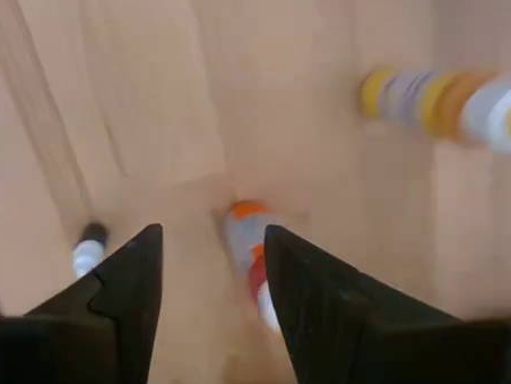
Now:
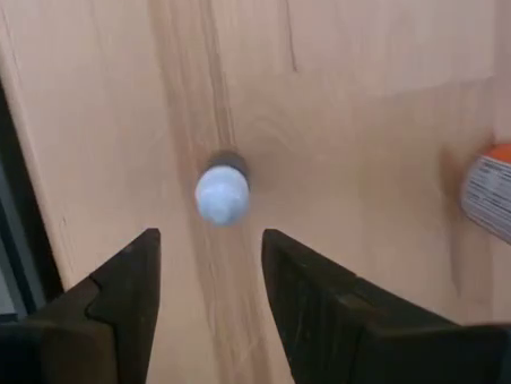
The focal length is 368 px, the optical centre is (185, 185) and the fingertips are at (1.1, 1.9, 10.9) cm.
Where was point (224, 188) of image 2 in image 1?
[87, 256]
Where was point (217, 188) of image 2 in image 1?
[84, 256]
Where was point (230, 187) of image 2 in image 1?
[91, 254]
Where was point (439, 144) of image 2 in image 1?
[209, 207]
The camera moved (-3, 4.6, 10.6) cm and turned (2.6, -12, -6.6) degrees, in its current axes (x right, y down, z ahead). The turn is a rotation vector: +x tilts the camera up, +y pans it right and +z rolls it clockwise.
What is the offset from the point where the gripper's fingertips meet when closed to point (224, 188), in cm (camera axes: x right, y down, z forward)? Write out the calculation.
In image 1: (87, 256)
Lens distortion: small
Without the rotation = (87, 256) rotated by (-2.6, 12, 6.6) degrees = (157, 264)
Shift in y = 264 - 188 = 76 px
Pixels from centre = 264 - 185 = 79 px
Depth = (focal length · move down - pixels from centre · move ahead) / shift = (368 · 4.6 - 79 · 10.6) / 76 = (1692.8 - 837.4) / 76 = 855.4 / 76 = 11.3 cm
Right of the camera = (x - centre x) · depth / focal length = (224 - 185) · 11.3 / 368 = 1.2 cm
Down from the camera = (y - centre y) · depth / focal length = (188 - 185) · 11.3 / 368 = 0.1 cm
Offset = (right, down, depth) - fingertips = (1.2, 0.1, 11.3) - (1.1, 1.9, 10.9) = (0.1, -1.8, 0.4) cm
Between the fingers? maybe
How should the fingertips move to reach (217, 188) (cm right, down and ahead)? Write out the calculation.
In image 1: (84, 256)
Lens distortion: small
Without the rotation = (84, 256) rotated by (-2.6, 12, 6.6) degrees = (155, 263)
Shift in y = 263 - 188 = 75 px
Pixels from centre = 263 - 185 = 78 px
Depth = (focal length · move down - pixels from centre · move ahead) / shift = (368 · 4.6 - 78 · 10.6) / 75 = (1692.8 - 826.8) / 75 = 866 / 75 = 11.5 cm
Right of the camera = (x - centre x) · depth / focal length = (217 - 185) · 11.5 / 368 = 1.0 cm
Down from the camera = (y - centre y) · depth / focal length = (188 - 185) · 11.5 / 368 = 0.1 cm
Offset = (right, down, depth) - fingertips = (1.0, 0.1, 11.5) - (1.1, 1.9, 10.9) = (-0.1, -1.8, 0.6) cm
Between the fingers? maybe
